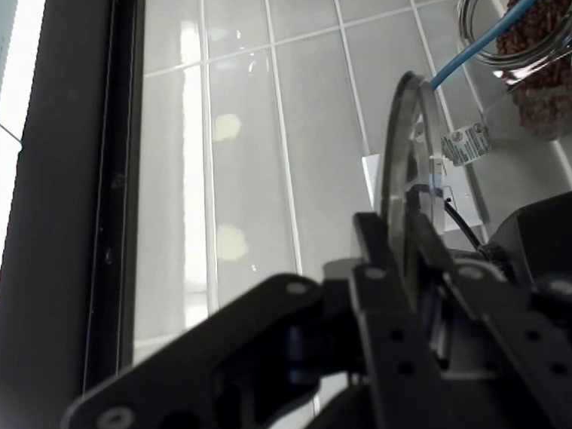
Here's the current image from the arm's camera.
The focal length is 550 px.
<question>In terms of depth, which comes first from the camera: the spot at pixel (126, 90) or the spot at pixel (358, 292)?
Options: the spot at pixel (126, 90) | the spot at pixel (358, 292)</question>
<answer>the spot at pixel (358, 292)</answer>
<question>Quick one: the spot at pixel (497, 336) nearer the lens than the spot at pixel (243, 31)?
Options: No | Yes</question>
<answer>Yes</answer>
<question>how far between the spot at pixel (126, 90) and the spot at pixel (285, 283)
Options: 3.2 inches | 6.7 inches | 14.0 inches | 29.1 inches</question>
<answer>29.1 inches</answer>
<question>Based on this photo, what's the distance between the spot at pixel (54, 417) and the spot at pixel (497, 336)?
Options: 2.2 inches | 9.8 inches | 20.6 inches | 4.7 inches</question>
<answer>20.6 inches</answer>
